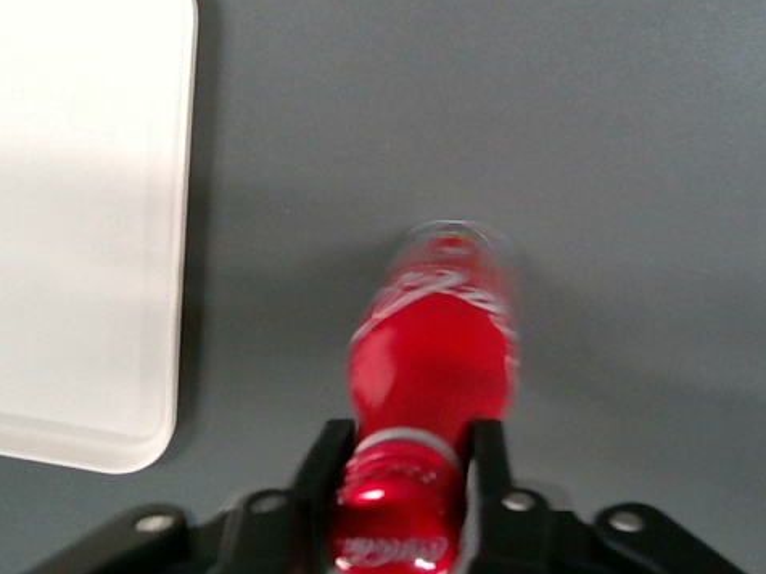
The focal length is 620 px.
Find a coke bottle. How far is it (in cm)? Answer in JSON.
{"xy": [433, 346], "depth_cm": 16.7}
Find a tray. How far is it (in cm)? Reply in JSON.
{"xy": [58, 20], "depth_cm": 27.8}
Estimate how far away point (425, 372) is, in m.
0.158
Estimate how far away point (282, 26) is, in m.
0.277
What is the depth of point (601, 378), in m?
0.311
